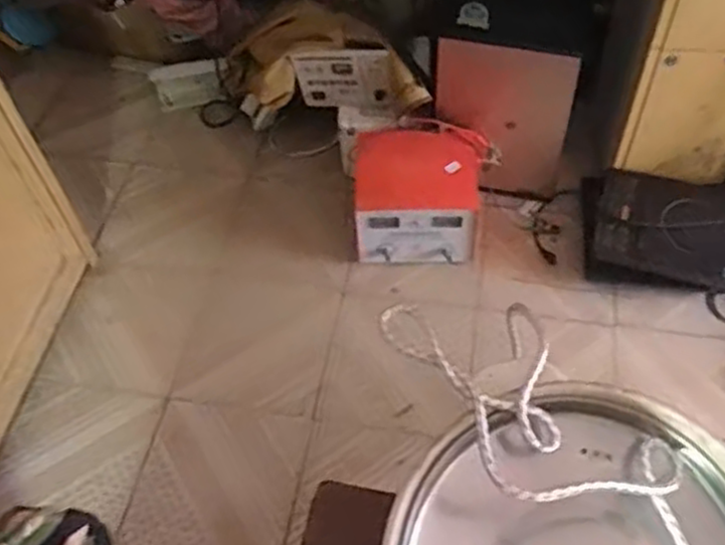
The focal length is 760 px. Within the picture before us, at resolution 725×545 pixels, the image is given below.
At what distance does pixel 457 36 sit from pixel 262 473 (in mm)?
889

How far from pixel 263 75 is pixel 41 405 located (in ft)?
2.503

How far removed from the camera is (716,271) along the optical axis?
1.497 metres

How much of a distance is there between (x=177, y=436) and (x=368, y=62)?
2.644 ft

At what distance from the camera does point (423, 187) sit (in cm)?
150.8

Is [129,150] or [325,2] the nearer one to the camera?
[325,2]

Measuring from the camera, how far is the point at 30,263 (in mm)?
1365

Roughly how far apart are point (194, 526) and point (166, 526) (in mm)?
48

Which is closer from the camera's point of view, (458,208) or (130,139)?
(458,208)

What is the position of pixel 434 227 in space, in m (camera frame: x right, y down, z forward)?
(0.148, -0.092, 1.538)

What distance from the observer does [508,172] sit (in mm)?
1652

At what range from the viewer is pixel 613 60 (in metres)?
1.577

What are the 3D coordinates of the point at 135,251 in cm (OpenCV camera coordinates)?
(-48.4, -4.8, 168.0)

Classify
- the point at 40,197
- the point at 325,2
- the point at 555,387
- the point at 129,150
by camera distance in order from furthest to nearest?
the point at 129,150, the point at 325,2, the point at 40,197, the point at 555,387

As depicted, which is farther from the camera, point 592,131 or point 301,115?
point 301,115

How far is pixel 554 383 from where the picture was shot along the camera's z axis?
0.502 meters

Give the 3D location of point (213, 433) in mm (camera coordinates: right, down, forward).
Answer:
(-277, 299, 1503)

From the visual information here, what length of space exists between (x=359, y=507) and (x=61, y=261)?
1.047 metres

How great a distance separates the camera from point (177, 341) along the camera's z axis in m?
1.589

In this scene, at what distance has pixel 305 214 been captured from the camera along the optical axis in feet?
5.649

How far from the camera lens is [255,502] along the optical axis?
1442 mm

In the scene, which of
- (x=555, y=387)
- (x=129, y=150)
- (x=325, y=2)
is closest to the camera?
(x=555, y=387)

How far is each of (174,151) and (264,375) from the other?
1.913ft
